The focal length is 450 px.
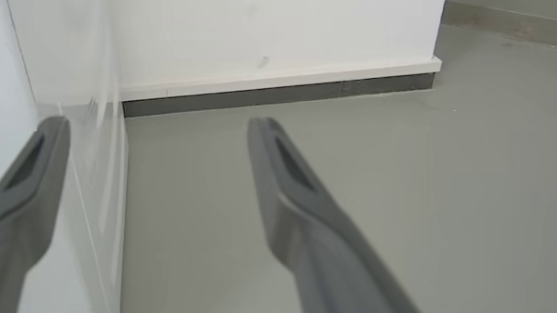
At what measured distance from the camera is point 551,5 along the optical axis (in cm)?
133.2

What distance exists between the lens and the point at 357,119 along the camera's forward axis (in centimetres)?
100.2

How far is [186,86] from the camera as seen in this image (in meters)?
0.953

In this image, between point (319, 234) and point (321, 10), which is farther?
point (321, 10)

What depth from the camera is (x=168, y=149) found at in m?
0.903

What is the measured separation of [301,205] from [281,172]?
1.0cm

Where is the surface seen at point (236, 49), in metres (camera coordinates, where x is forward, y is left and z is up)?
(0.931, 0.083, 0.222)

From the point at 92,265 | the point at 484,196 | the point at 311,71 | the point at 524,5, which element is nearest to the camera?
the point at 92,265

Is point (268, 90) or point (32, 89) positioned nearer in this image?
point (32, 89)

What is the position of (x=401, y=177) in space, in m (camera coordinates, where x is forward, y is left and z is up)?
(0.870, -0.203, -0.032)

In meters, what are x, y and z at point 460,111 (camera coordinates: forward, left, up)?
(1.034, -0.358, 0.096)

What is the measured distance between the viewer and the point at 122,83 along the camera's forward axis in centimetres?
92.3

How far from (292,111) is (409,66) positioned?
256 millimetres

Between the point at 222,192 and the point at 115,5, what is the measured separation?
41.5 cm

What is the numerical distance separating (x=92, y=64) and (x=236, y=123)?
0.470m

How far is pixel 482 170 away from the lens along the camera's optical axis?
2.944ft

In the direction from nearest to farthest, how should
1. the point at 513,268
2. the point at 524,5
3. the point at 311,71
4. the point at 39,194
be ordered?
the point at 39,194 < the point at 513,268 < the point at 311,71 < the point at 524,5

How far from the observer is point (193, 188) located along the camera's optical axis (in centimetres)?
81.8

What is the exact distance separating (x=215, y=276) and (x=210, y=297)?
3.5 centimetres

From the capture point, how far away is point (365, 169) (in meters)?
0.884

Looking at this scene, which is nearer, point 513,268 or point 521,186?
point 513,268

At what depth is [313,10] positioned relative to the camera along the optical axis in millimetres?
915

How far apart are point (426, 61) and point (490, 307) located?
0.529 m
